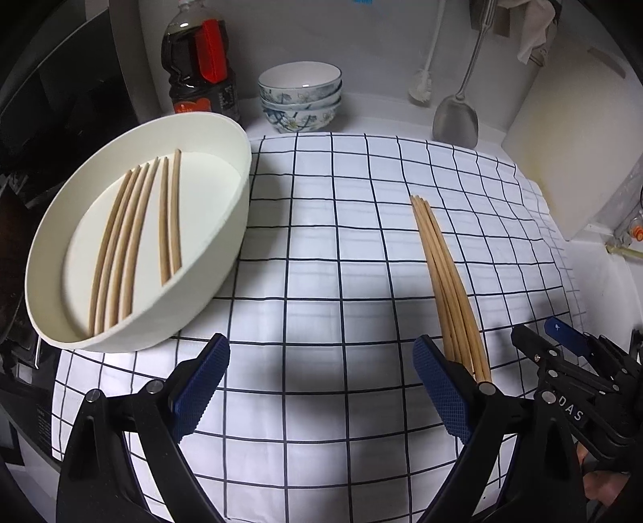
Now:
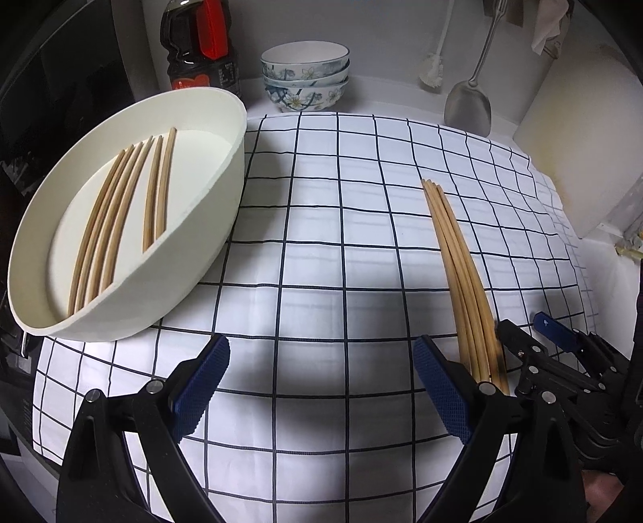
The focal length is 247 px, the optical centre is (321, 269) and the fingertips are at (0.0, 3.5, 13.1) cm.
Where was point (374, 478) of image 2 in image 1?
[373, 465]
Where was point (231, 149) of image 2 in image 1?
[240, 181]
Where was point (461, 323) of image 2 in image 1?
[446, 326]
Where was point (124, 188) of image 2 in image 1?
[135, 207]
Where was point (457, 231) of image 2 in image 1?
[442, 243]
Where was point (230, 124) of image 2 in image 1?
[233, 150]
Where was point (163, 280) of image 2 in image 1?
[186, 297]
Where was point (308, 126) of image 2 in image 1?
[305, 147]
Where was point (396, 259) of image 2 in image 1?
[387, 272]
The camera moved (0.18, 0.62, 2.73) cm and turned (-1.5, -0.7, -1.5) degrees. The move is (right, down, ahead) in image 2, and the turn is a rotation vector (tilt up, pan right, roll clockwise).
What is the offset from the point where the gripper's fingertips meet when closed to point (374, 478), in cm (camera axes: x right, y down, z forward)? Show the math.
In image 1: (373, 465)
Lens distortion: too large to triangulate
Depth ≈ 11.8 cm
Right of the camera ≈ 3.5 cm
Down from the camera ≈ 14.0 cm
Offset = (right, down, depth) - fingertips = (3.5, 14.0, 11.8) - (0.0, 3.5, 13.1) = (3.5, 10.5, -1.3) cm
Would closing now pinch that exact spot? no
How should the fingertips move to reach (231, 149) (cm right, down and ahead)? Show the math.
In image 1: (240, 181)
Lens distortion: too large to triangulate
Depth ≈ 13.3 cm
Right of the camera ≈ -5.6 cm
Down from the camera ≈ -7.4 cm
Offset = (right, down, depth) - fingertips = (-5.6, -7.4, 13.3) - (0.0, 3.5, 13.1) = (-5.6, -10.9, 0.2) cm
Would closing now pinch that exact spot? no
